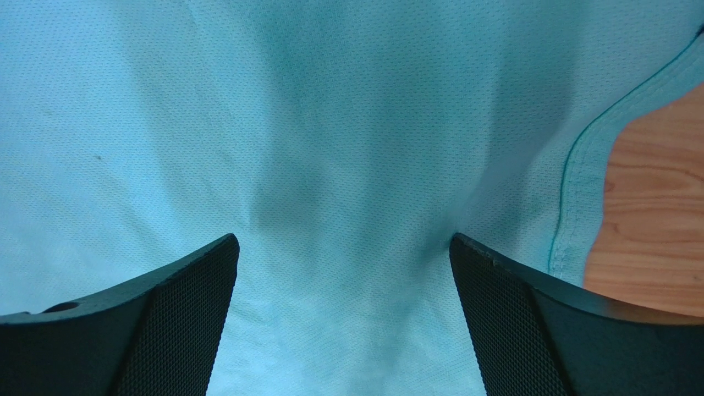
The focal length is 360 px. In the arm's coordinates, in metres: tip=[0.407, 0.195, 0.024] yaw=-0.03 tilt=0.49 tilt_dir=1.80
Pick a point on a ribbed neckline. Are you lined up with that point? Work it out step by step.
Ribbed neckline: pixel (578, 177)
Going straight down, the gripper lands at: (348, 229)
Offset right in the image ~ 0.088 m
Offset up in the image ~ 0.029 m
Image right, in the arm's axes = (cos(yaw), sin(yaw)) = (cos(-0.03), sin(-0.03)) = (1.000, -0.030)
Image up, in the arm's axes = (-sin(yaw), cos(yaw)) = (0.030, 1.000)
Move = offset right * image right + offset up * image up = 0.088 * (1.000, -0.030) + 0.029 * (0.030, 1.000) = (0.089, 0.026) m
New position = tip + move = (0.407, 0.195) + (0.089, 0.026) = (0.496, 0.221) m
Distance to move = sqrt(0.089**2 + 0.026**2) = 0.093 m
Lined up (within 0.02 m)? 0.093 >= 0.02, so no
